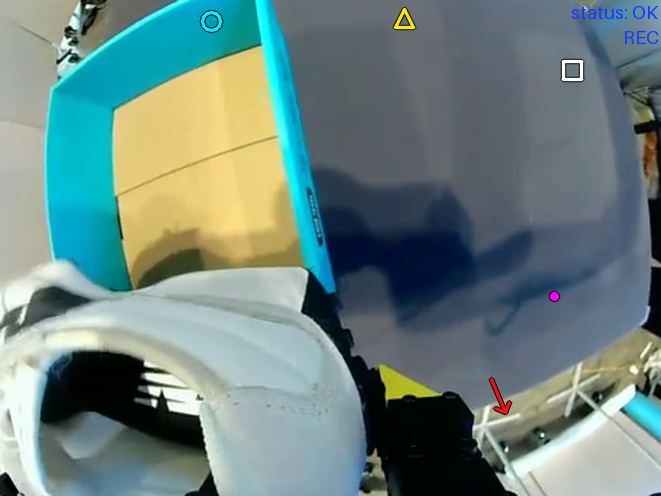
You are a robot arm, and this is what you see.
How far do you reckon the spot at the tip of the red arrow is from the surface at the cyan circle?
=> I'd say 1799 mm.
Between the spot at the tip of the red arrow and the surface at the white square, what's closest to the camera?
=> The surface at the white square is in front.
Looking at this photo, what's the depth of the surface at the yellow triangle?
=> Roughly 319 mm.
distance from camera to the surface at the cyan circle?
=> Around 242 mm.
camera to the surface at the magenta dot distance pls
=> Maybe 352 mm.
